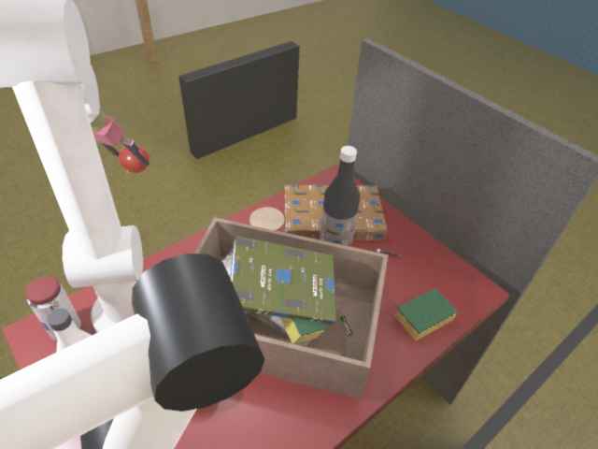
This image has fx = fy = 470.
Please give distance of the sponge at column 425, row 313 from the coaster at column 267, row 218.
It comes to 17.8 in.

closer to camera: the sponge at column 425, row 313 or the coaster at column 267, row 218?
It's the sponge.

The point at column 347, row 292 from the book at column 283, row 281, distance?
Just about 8.8 in.

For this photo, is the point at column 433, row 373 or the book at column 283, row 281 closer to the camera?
It's the book at column 283, row 281.

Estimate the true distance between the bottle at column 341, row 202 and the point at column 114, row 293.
That's roughly 18.4 in.

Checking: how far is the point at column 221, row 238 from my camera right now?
Its depth is about 41.0 in.

